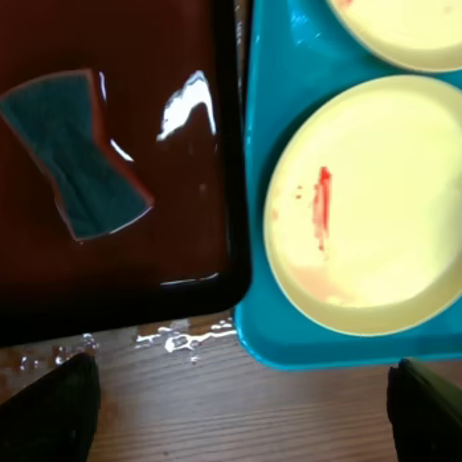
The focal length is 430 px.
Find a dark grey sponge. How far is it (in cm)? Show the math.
Location: (73, 152)
Edges: (37, 78), (112, 233)
Size in pixels = √((112 − 37)² + (233 − 78)²) = 172 px
Physical size ≈ 9.2 cm
Distance from the camera = focal length × physical size ÷ size in pixels = 430 × 9.2 ÷ 172 = 23.0 cm
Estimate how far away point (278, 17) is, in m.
0.265
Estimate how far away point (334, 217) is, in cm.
30.9
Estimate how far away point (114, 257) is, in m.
0.282
